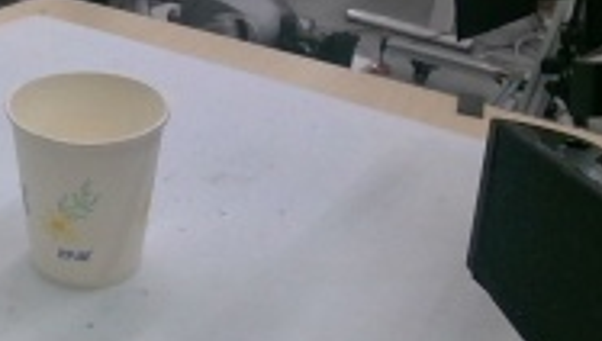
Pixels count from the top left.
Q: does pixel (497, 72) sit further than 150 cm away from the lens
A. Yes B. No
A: A
